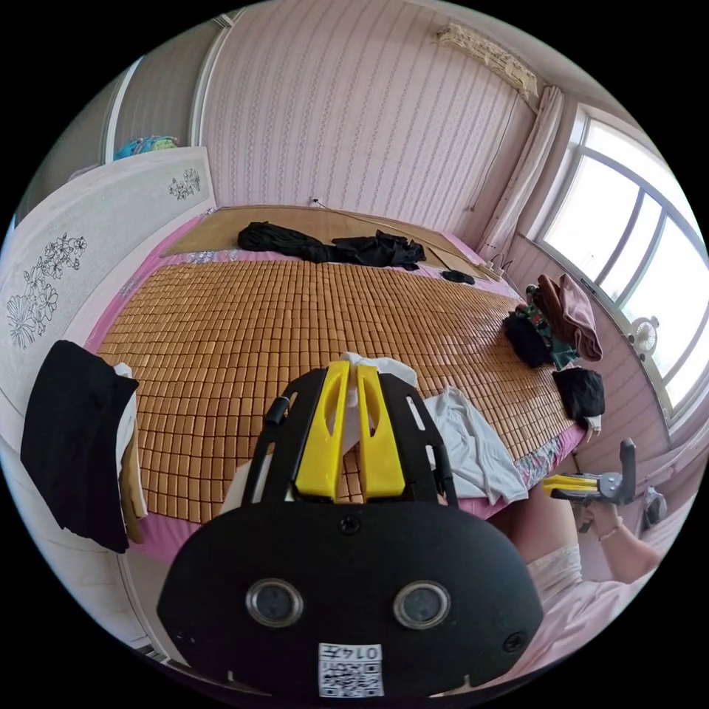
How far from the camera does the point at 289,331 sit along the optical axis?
577 mm

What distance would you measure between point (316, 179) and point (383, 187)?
0.617 meters

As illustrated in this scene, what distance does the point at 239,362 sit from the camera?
47.8 cm

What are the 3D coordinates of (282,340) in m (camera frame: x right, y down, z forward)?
(-0.205, -0.057, 0.552)

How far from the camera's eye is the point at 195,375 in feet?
1.398

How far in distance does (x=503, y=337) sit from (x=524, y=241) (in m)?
1.805

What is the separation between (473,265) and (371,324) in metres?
1.332

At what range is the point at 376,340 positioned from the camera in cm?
63.6

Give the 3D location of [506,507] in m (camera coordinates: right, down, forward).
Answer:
(0.447, 0.435, 0.431)

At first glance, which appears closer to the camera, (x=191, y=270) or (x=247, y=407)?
(x=247, y=407)

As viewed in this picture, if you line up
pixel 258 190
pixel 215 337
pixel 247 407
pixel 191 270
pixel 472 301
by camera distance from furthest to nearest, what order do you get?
pixel 258 190 → pixel 472 301 → pixel 191 270 → pixel 215 337 → pixel 247 407

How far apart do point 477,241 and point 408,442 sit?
2902mm

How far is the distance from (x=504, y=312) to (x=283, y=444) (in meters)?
1.346

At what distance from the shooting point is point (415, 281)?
0.954 metres

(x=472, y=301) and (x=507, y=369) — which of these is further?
(x=472, y=301)

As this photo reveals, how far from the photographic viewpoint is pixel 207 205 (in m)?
1.139

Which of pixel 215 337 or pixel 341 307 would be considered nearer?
pixel 215 337

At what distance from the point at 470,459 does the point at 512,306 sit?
1.175m

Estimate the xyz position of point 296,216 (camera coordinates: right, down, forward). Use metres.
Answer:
(-0.451, -1.086, 1.296)

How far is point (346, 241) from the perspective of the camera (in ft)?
3.333

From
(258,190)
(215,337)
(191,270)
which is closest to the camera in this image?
(215,337)

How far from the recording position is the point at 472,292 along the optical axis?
1.064 m

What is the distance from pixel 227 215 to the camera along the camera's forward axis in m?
1.183
